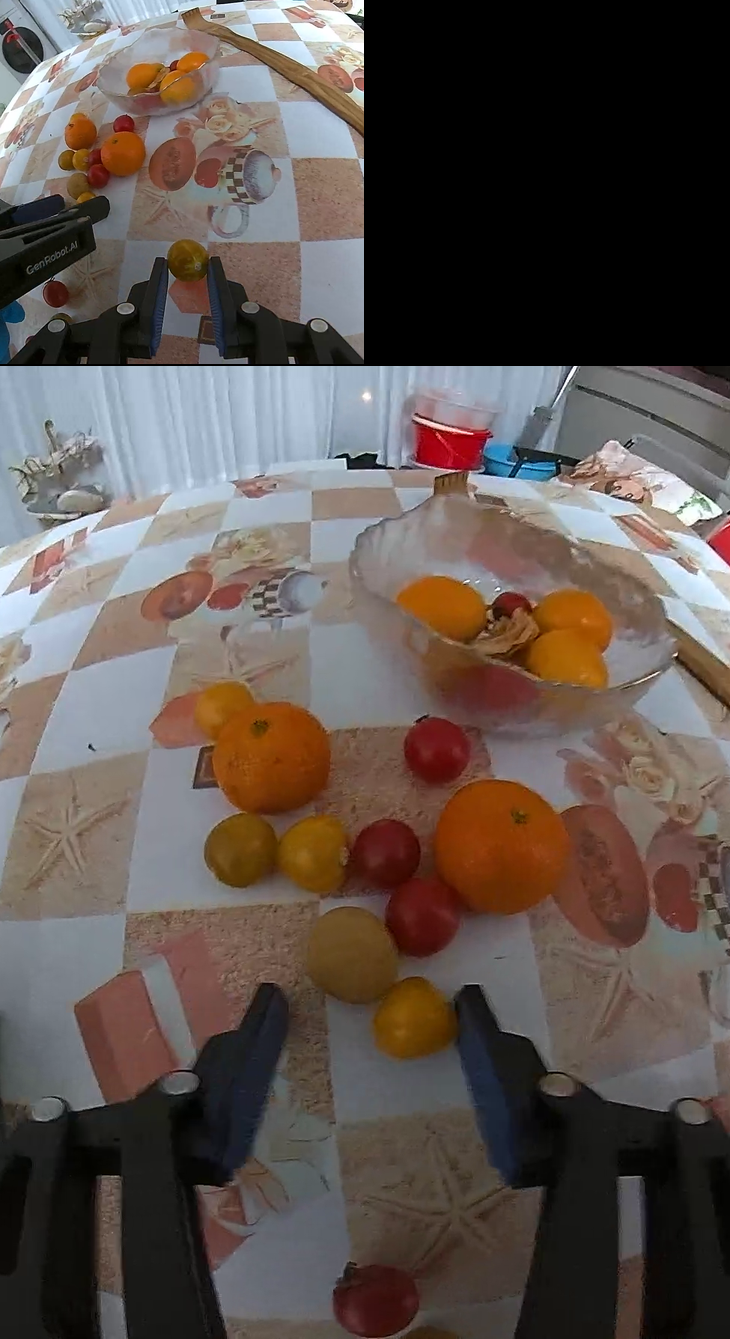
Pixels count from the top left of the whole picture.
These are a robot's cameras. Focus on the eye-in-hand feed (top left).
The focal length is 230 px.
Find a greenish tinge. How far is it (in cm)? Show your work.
Pixel: (187, 260)
Opposite edges: (188, 239), (188, 282)
Span in pixels = 282 − 239 = 43 px
Actual span ≈ 2.3 cm
Depth = focal length × actual span ÷ span in pixels = 230 × 2.3 ÷ 43 = 12.3 cm
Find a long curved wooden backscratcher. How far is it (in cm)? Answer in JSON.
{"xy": [323, 83], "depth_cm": 16.9}
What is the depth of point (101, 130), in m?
0.235
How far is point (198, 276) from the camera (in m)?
0.117
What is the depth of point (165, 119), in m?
0.213
